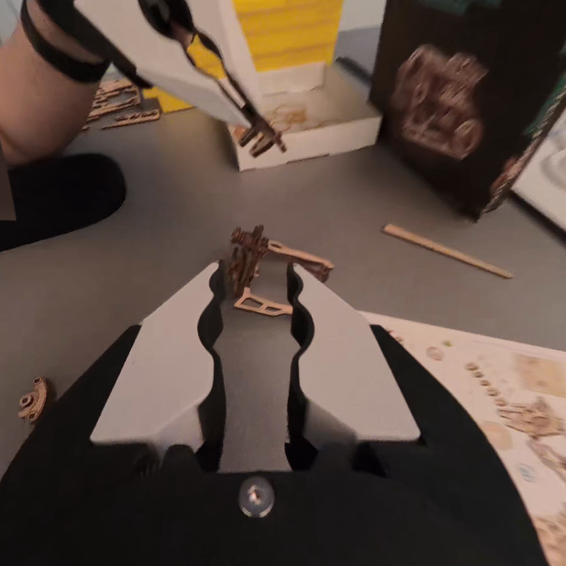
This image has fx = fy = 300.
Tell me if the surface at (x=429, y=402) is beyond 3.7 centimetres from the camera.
Yes.
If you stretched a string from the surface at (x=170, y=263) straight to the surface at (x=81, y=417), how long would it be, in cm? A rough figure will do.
22
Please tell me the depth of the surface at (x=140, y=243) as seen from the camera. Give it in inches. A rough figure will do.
11
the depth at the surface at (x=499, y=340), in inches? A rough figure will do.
9
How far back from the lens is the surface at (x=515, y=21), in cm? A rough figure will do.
21
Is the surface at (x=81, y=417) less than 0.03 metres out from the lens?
No.
